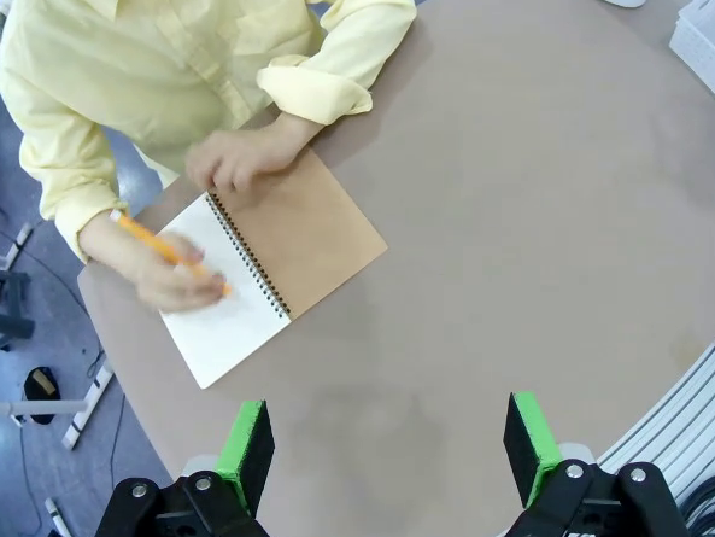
Camera distance of point <247, 231>? Use a full sentence. -> Point <247, 231> appears at a camera distance of 52.4 centimetres.
Please report the distance between the lens and the spiral notebook at <283, 260>. Use a full sentence. -> The range from the camera to the spiral notebook at <283, 260> is 50.8 centimetres.
Depth estimate for the orange pencil at <163, 247>, please. Use a full sentence. -> The z-distance from the camera to the orange pencil at <163, 247> is 45.3 centimetres.
Which is closer to where the photo was taken from, point <429, 531> or point <128, 177>? Use a full sentence. -> Comparing point <429, 531> and point <128, 177>, the smaller distance from the camera belongs to point <429, 531>.
Ranking point <654, 346> and point <36, 169> by distance from the camera, which comes out farther? Use a full sentence. -> Of point <654, 346> and point <36, 169>, the camera is farther from point <36, 169>.
